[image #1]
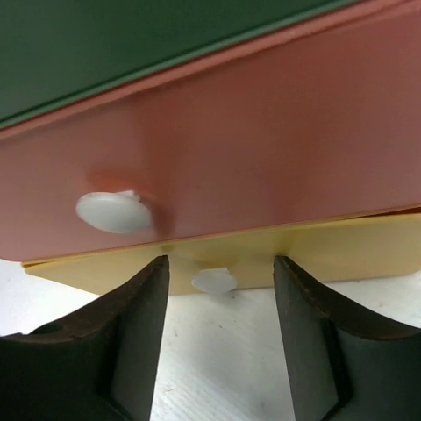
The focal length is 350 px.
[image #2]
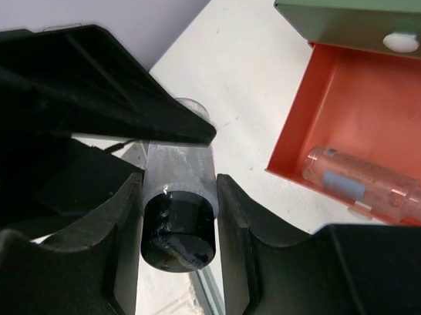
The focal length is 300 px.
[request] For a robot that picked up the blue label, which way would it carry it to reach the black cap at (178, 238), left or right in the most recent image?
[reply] left
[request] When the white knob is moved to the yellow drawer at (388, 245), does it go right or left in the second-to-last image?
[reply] right
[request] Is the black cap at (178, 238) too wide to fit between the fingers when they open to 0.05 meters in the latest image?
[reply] no
